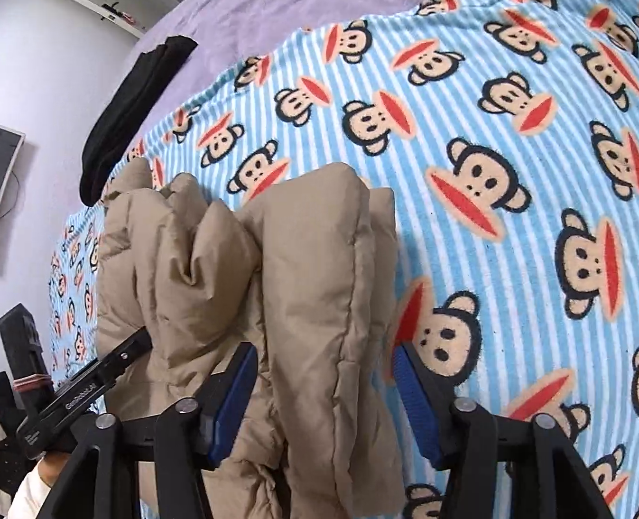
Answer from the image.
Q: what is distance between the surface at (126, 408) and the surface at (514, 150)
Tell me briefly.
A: About 39.5cm.
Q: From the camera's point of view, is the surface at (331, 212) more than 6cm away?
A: Yes.
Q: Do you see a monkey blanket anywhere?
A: Yes.
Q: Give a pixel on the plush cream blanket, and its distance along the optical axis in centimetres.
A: I can't spot any plush cream blanket.
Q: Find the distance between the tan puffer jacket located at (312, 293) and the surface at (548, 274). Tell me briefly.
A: About 17.3cm, straight-line.
